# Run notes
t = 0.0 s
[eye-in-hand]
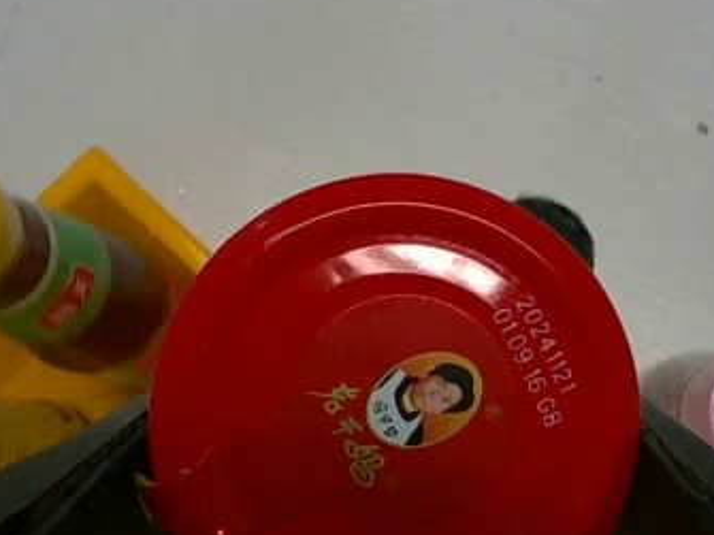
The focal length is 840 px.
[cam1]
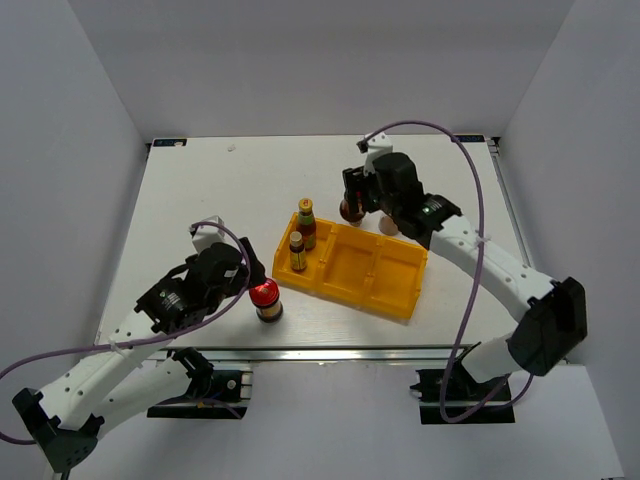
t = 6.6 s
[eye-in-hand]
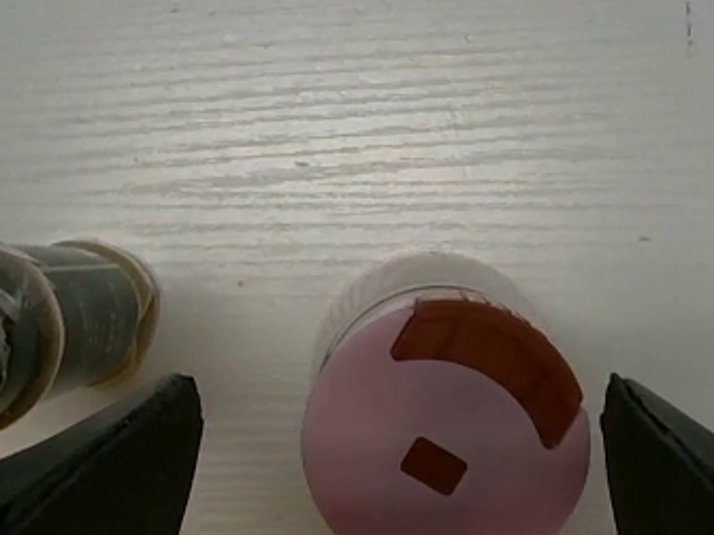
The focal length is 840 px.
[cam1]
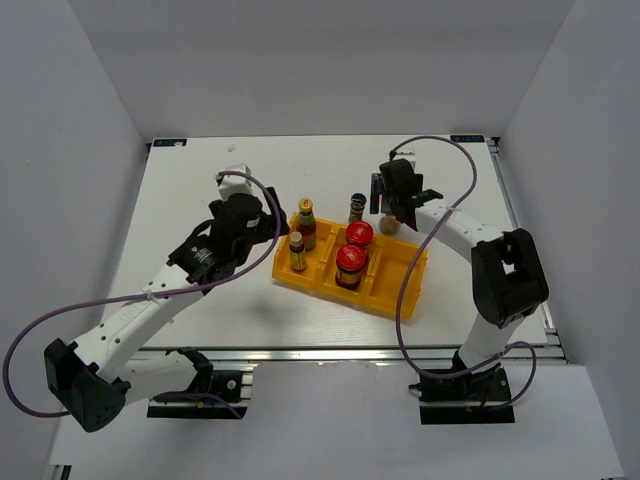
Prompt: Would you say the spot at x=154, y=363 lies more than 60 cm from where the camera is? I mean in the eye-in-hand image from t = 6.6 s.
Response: no

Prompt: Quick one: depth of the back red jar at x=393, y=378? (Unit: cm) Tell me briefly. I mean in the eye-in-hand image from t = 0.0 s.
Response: Roughly 10.7 cm.

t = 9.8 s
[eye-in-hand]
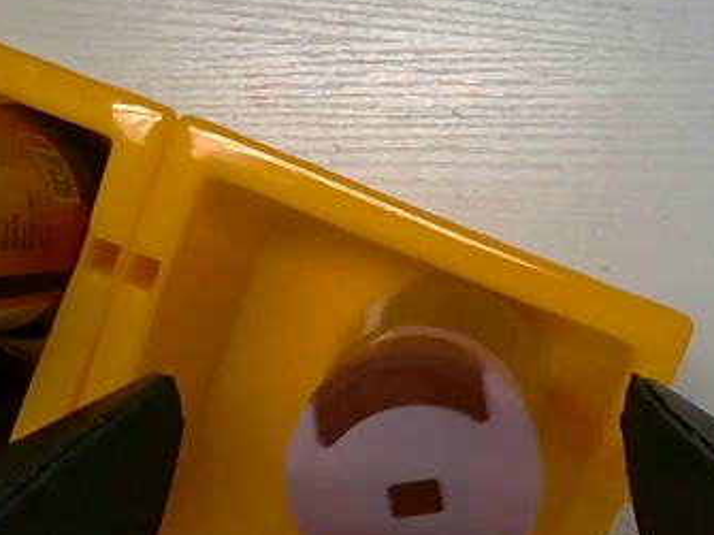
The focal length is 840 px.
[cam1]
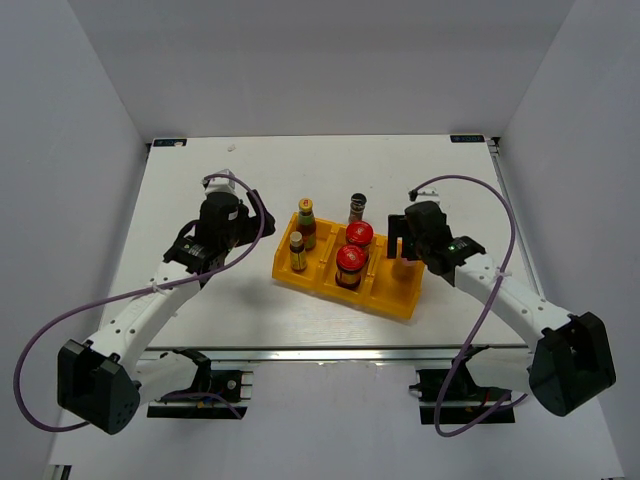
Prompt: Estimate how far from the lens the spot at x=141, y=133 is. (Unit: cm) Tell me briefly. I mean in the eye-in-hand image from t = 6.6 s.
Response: Close to 24.2 cm.

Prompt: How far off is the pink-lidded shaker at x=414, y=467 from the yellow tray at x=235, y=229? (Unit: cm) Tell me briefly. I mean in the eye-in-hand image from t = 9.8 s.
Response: Roughly 9.6 cm.

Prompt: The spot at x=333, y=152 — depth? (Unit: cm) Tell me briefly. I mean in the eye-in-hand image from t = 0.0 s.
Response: Somewhere near 40.7 cm.

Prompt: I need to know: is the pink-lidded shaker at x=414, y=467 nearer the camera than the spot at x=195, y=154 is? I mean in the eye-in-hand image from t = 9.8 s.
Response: yes

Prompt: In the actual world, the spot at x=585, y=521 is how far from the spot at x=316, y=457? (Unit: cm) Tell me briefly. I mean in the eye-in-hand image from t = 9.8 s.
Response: 6.8 cm

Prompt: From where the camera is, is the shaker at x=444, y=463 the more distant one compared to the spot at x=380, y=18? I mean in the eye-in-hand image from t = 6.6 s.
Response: no

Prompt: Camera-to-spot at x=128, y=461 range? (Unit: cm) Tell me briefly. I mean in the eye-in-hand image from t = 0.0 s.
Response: Around 11.3 cm.

